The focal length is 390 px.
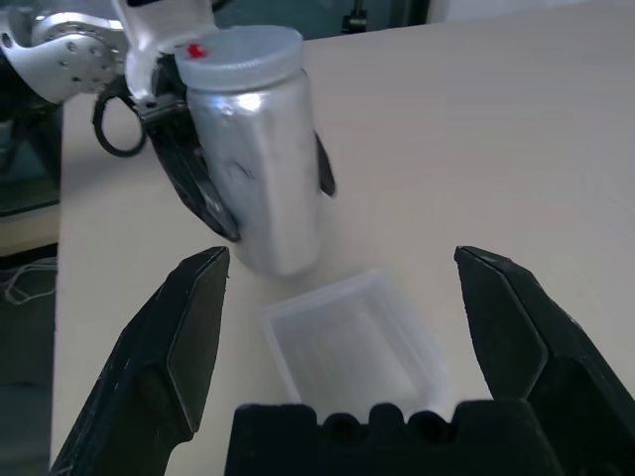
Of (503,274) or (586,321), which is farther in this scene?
(586,321)

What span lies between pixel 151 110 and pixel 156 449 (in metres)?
0.17

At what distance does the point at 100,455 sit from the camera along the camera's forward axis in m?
0.06

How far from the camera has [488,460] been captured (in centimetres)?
5.4

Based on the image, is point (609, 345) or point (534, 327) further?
point (609, 345)

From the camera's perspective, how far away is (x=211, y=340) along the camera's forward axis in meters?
0.10

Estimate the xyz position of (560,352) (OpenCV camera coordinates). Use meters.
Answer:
(0.048, 0.022, 0.074)

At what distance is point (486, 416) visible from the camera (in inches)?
2.39

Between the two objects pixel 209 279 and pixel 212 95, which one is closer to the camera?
pixel 209 279

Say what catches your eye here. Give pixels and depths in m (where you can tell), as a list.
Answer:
- box (351, 343)
- bottle (258, 168): 0.178 m

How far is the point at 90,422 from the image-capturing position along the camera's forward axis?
6.6 cm

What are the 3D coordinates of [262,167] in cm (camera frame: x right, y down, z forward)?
(-2.1, -3.2, 17.7)

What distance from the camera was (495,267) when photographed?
3.94 inches

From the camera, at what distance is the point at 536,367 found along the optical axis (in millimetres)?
78

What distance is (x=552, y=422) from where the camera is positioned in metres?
0.08

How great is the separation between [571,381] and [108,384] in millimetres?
88

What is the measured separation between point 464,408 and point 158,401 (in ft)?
0.19

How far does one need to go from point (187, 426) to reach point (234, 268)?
0.27 metres
